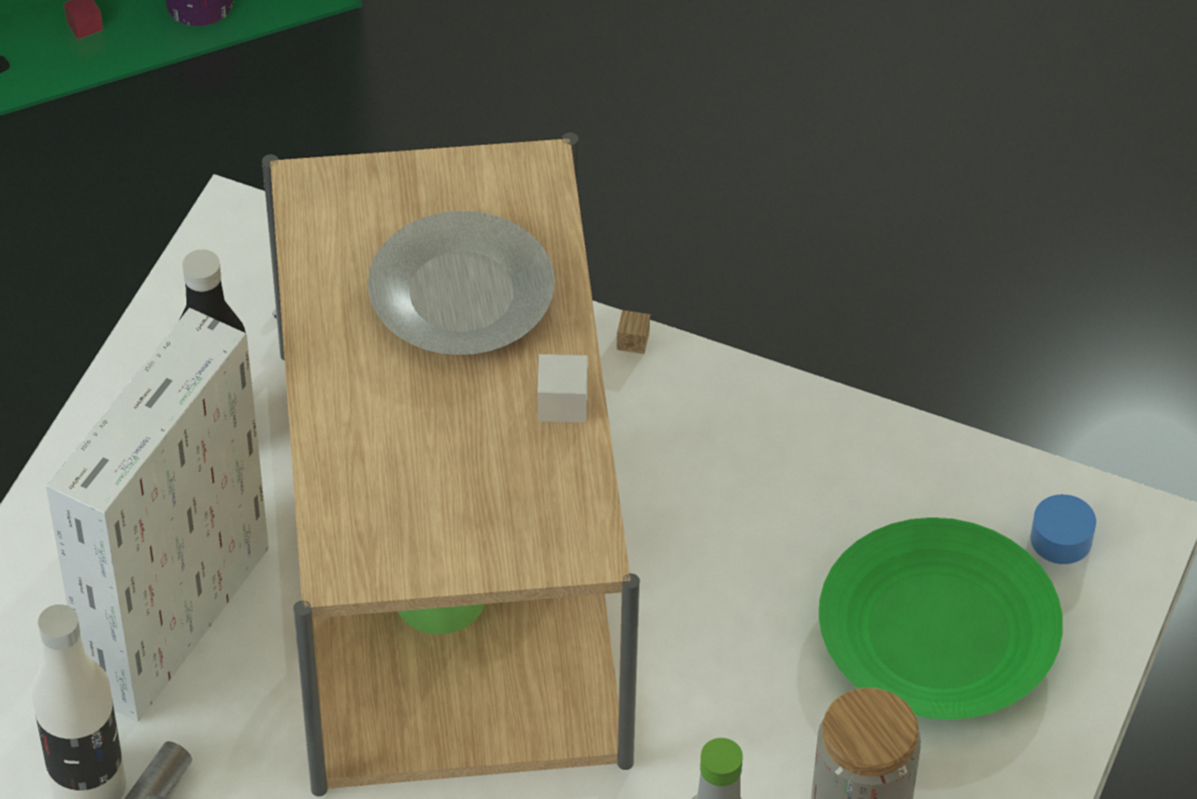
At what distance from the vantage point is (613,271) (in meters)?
4.281

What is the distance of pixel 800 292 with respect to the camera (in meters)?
4.265

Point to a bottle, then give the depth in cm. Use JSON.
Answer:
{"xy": [75, 714], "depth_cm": 283.1}

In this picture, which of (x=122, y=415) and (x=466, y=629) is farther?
(x=466, y=629)

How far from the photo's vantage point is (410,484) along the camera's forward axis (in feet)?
9.288

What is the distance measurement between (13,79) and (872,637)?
176.9cm

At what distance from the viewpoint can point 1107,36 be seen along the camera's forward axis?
451.6 centimetres

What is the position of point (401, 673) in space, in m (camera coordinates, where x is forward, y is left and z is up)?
(3.012, 0.159, -0.221)

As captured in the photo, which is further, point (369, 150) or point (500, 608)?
point (369, 150)

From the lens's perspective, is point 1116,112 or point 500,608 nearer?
point 500,608

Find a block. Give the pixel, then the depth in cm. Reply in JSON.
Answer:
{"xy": [562, 388], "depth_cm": 284.1}

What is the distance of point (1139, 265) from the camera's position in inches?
169.09

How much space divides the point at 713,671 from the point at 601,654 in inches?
3.66

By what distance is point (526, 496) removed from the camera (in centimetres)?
282.5

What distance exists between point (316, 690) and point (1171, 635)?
1.408 metres

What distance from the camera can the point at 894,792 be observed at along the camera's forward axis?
9.404 feet

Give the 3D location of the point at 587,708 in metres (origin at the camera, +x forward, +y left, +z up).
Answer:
(2.993, 0.009, -0.249)

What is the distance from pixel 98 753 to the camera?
288.1 centimetres

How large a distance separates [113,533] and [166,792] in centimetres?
25.2
